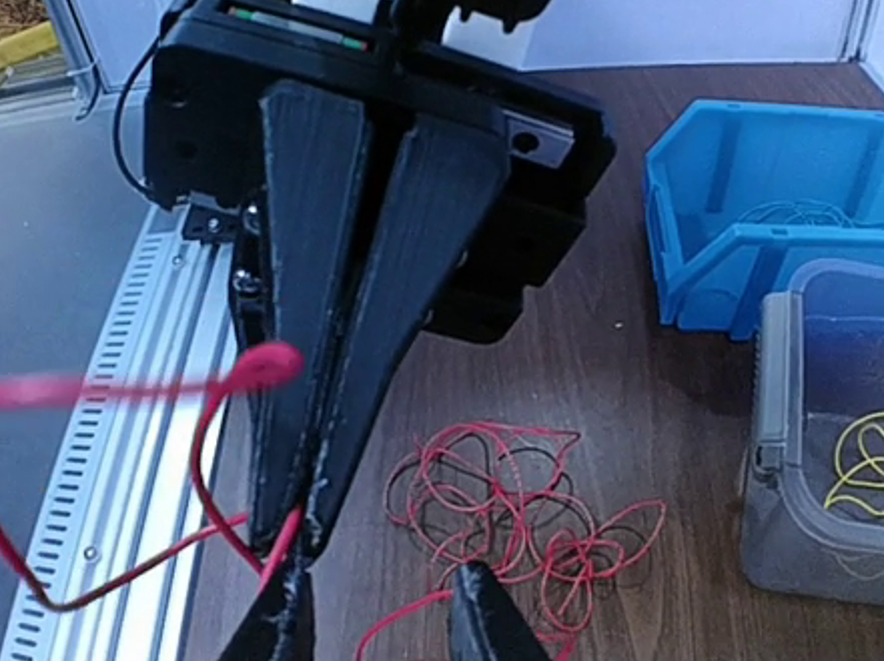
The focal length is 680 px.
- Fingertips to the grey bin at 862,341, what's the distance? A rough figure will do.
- 0.39 meters.
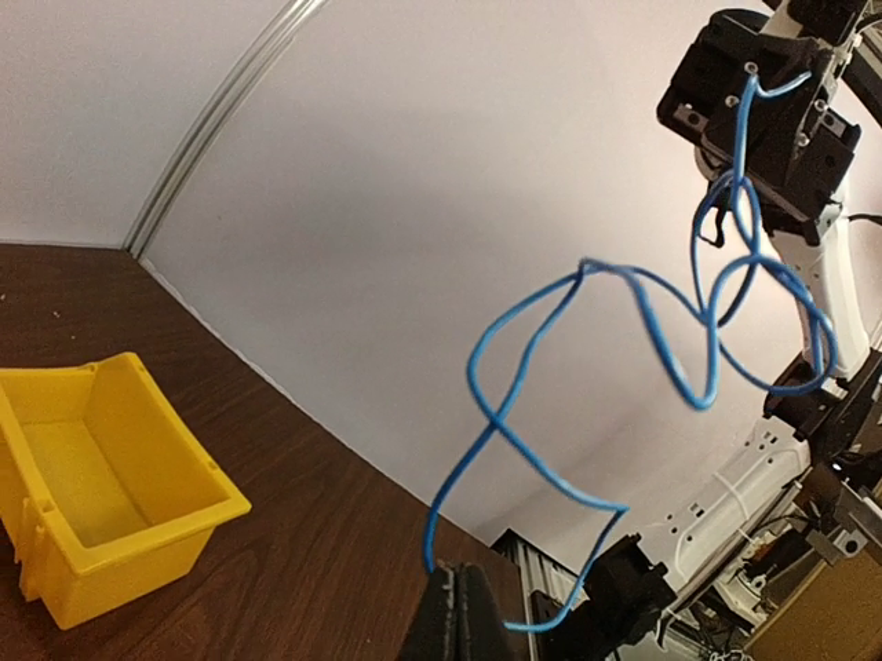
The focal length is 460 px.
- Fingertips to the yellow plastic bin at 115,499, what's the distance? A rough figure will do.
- 0.27 meters.
